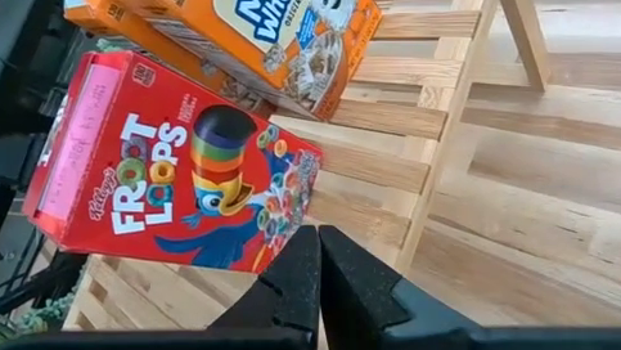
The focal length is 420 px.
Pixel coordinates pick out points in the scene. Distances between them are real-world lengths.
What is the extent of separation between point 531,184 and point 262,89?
232 mm

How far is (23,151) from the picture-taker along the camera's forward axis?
56.6cm

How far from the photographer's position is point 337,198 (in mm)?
225

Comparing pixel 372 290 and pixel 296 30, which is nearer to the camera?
pixel 372 290

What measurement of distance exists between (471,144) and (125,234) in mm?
313

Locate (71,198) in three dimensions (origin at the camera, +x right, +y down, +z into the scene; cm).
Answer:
(-7.6, 0.8, 12.8)

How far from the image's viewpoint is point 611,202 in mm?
305

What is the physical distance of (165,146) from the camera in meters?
0.154

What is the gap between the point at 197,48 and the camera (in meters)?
0.199

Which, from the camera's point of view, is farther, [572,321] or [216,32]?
[572,321]

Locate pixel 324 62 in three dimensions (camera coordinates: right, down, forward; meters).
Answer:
(0.007, -0.060, 0.225)

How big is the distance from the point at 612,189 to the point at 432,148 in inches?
7.24

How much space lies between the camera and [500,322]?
31.9 centimetres

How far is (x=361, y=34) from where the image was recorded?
23.6 cm

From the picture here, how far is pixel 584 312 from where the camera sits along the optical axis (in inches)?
11.58

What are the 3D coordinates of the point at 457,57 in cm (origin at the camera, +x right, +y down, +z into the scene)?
(7.2, -5.9, 21.3)

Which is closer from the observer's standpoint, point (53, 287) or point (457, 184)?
point (457, 184)

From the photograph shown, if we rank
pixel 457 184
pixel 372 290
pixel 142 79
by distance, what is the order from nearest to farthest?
pixel 372 290, pixel 142 79, pixel 457 184

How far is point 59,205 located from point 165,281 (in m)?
0.170

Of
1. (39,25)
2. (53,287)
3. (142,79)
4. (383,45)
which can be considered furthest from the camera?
(39,25)

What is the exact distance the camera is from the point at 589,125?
328 mm

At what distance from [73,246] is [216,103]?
0.078m

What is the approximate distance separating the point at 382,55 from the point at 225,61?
9.0 centimetres
